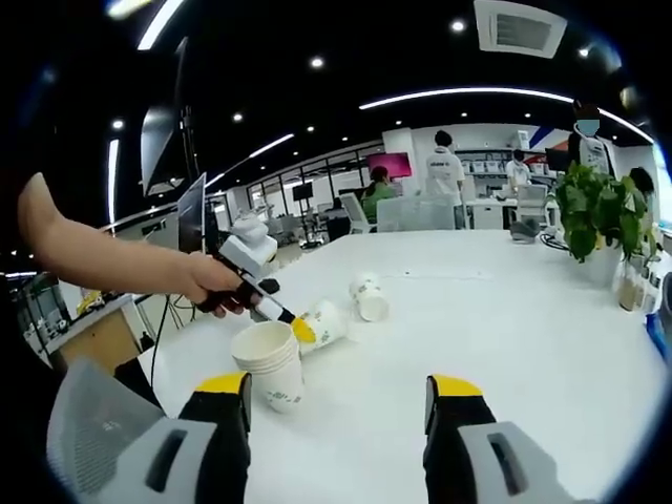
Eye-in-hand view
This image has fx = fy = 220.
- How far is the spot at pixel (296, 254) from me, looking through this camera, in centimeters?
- 441.9 centimeters
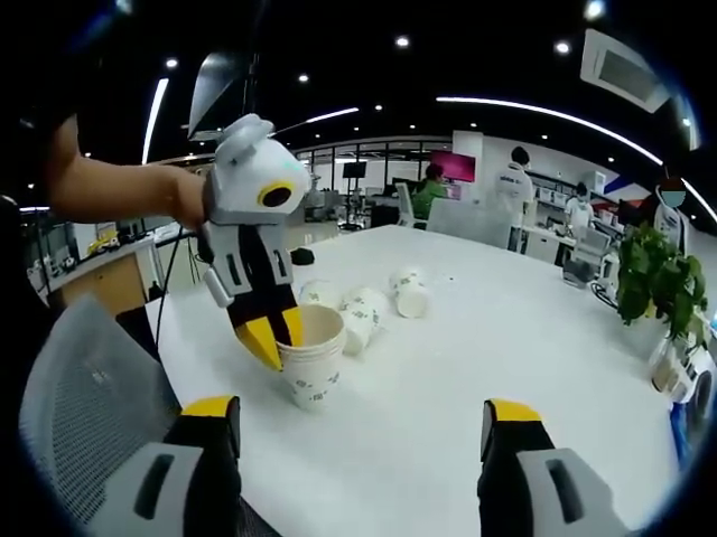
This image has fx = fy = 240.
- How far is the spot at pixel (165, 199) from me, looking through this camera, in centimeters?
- 16.5 centimeters
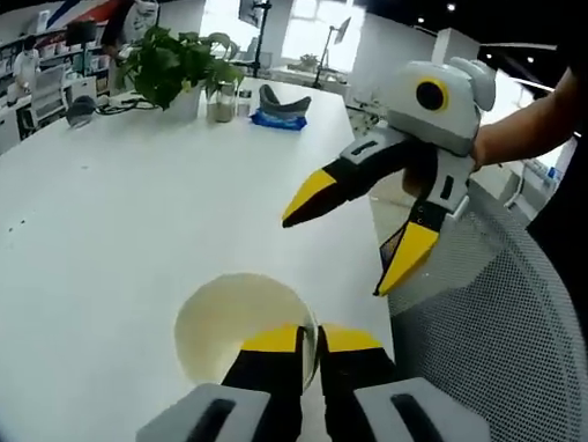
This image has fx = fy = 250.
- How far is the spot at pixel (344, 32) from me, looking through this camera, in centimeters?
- 215.1 centimeters
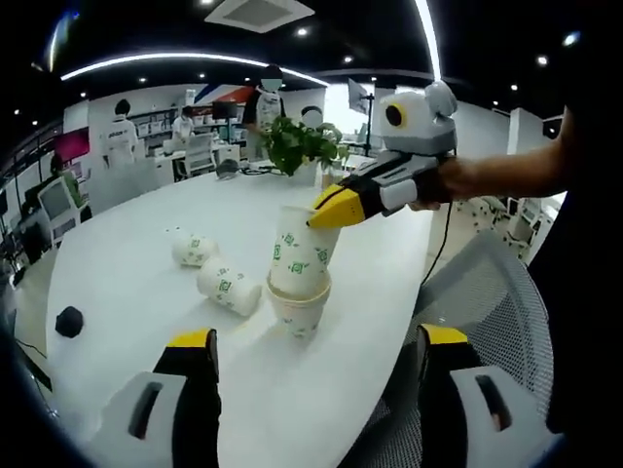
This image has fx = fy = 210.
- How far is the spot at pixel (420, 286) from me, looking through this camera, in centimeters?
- 35.8 centimeters
